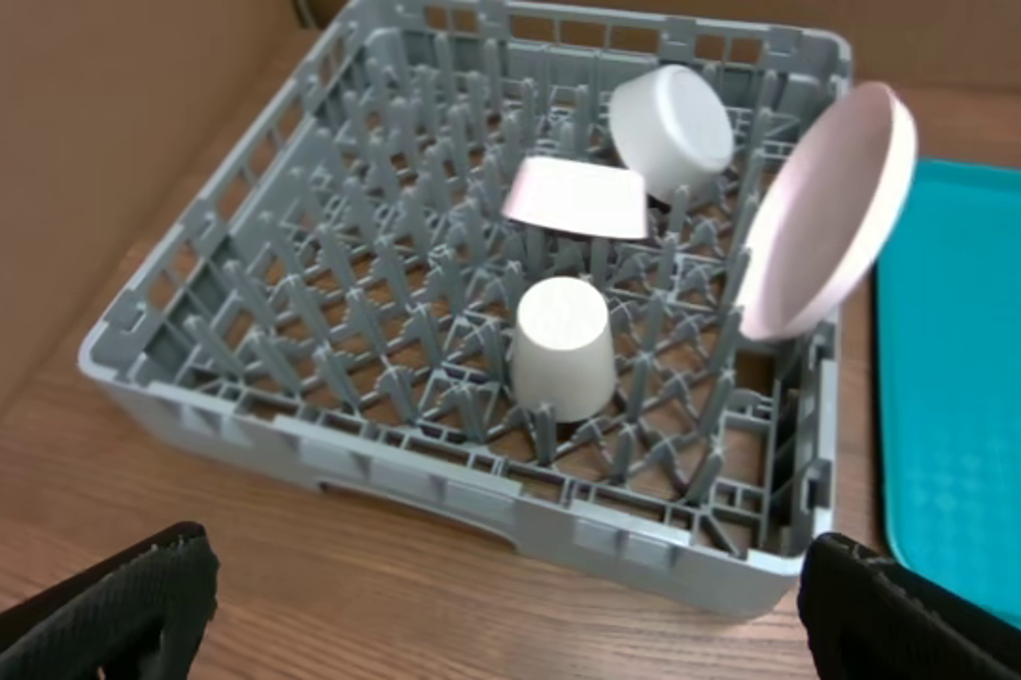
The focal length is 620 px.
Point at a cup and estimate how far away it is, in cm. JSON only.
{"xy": [566, 376], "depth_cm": 39.5}
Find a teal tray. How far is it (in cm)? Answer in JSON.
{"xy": [997, 255], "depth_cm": 52.5}
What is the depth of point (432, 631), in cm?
40.1
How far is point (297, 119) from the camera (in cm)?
61.8
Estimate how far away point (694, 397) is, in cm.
47.2
